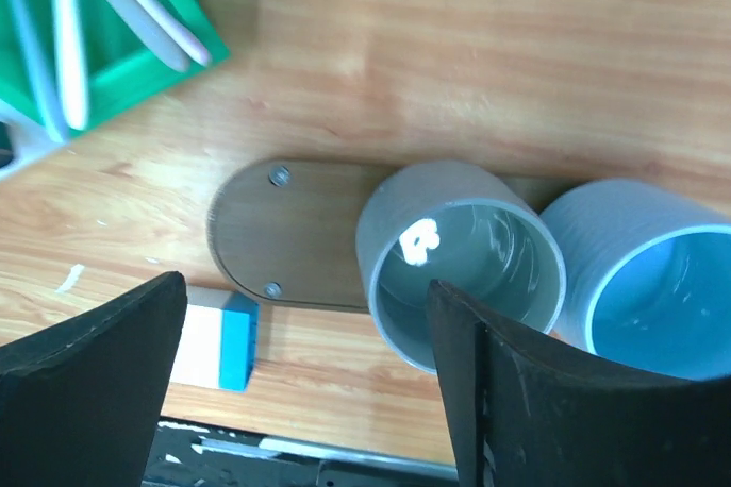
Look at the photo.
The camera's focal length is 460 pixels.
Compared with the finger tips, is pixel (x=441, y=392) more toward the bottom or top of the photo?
Pixel (x=441, y=392) is closer to the bottom edge than the finger tips.
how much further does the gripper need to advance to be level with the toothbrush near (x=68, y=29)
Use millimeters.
Close to 167 millimeters.
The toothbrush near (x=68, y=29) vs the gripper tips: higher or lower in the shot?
In the shot, the toothbrush near (x=68, y=29) appears higher than the gripper tips.
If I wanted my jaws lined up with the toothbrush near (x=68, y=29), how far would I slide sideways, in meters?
My estimate is 0.137 meters left.
